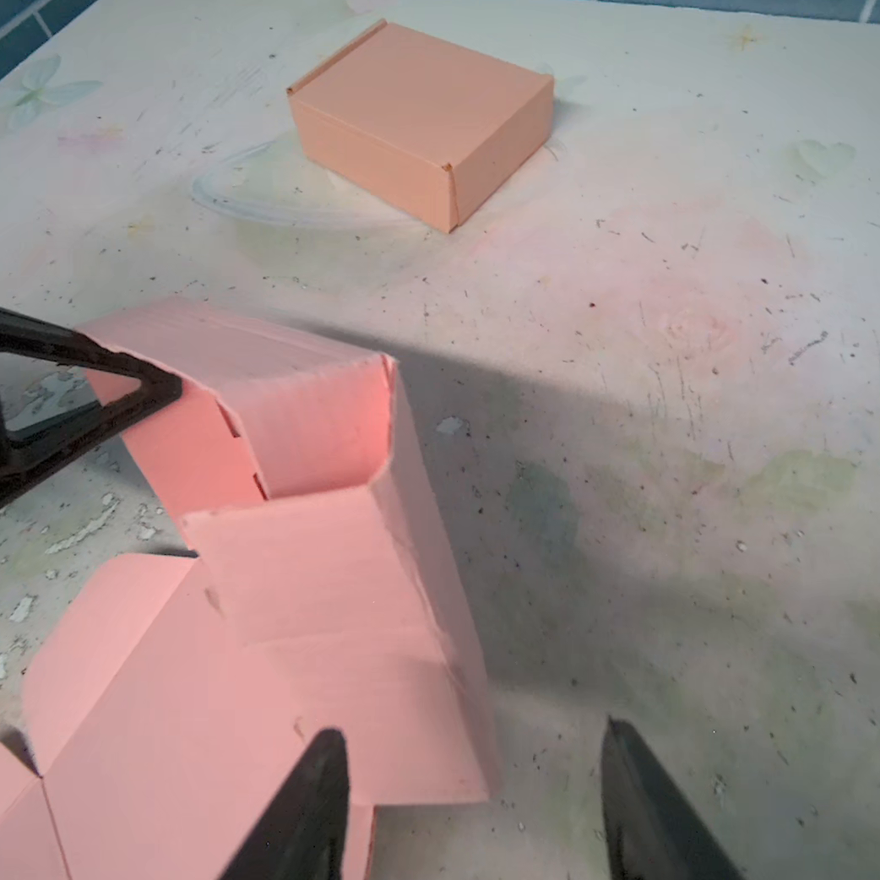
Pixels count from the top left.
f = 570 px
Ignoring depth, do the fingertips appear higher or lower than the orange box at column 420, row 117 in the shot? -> Lower
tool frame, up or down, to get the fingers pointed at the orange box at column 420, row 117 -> Up
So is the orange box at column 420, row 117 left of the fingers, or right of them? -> Left
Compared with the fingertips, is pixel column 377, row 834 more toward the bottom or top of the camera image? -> Bottom
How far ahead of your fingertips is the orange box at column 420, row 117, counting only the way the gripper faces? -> 0.349 m
